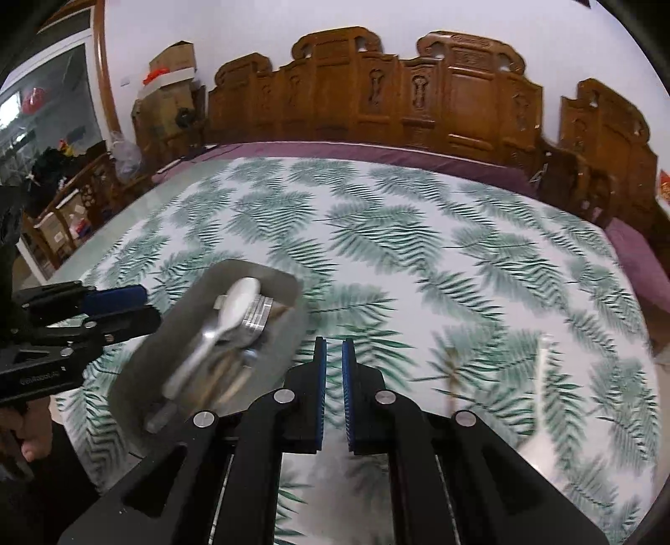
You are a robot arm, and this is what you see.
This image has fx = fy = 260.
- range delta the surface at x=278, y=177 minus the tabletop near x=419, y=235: 8 inches.
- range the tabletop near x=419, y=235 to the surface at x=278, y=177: 15 inches.
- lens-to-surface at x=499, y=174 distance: 33 inches.
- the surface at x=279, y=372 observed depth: 9 inches.
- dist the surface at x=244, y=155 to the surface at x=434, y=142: 38 inches.
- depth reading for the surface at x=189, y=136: 58 inches.
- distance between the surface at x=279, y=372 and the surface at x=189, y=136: 78 inches.
